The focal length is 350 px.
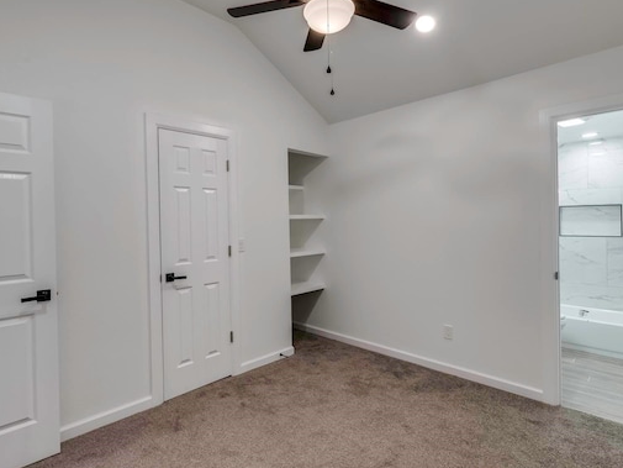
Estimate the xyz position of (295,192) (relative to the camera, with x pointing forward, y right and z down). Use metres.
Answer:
(4.58, -0.22, -0.56)

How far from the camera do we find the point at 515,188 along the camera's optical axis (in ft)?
9.29

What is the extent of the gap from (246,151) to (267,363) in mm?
2058

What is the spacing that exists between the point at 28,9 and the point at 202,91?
1211 millimetres

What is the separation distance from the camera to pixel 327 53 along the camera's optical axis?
3104 millimetres

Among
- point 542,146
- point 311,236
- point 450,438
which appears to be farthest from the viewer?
point 311,236

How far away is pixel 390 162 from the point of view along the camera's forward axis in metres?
3.58

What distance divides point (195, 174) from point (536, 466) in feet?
9.64

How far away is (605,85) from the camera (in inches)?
96.1

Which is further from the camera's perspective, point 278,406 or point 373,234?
point 373,234

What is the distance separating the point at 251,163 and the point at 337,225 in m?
1.32

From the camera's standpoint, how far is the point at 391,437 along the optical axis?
7.50 feet

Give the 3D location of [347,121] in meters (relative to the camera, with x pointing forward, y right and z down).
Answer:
(3.92, 0.39, -1.26)

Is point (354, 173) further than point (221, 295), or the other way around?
point (354, 173)

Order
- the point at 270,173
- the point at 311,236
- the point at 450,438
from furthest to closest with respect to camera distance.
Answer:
the point at 311,236 → the point at 270,173 → the point at 450,438

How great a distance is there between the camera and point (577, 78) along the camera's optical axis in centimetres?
254

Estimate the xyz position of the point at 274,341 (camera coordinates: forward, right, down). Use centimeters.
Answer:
(352, -38, 107)

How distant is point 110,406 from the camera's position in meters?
2.39

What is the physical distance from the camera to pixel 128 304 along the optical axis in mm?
2468

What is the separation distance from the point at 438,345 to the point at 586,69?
242cm

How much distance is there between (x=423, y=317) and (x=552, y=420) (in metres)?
1.17

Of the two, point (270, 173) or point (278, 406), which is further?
point (270, 173)

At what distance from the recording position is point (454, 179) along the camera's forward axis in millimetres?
3157
